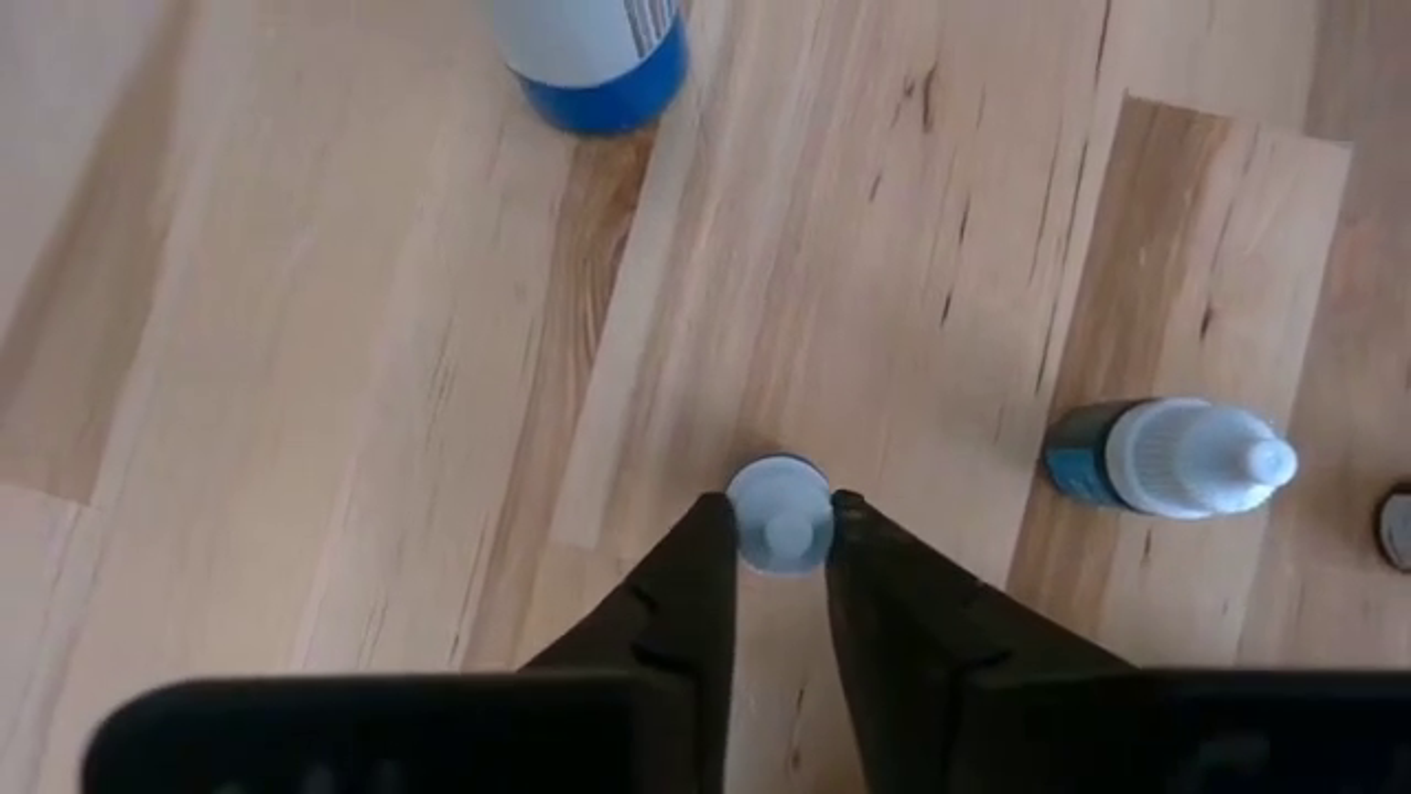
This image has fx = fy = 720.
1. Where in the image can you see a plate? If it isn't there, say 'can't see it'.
can't see it
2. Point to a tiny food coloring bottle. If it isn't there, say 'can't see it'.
column 777, row 512
